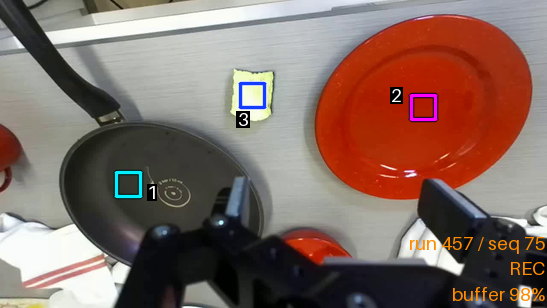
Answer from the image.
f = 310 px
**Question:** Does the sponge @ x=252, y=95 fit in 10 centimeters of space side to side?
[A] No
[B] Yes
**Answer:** B

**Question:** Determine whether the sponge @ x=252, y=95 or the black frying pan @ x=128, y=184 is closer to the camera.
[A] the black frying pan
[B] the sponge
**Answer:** B

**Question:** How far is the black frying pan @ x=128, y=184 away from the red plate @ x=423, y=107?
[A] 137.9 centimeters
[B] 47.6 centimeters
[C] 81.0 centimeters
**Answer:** B

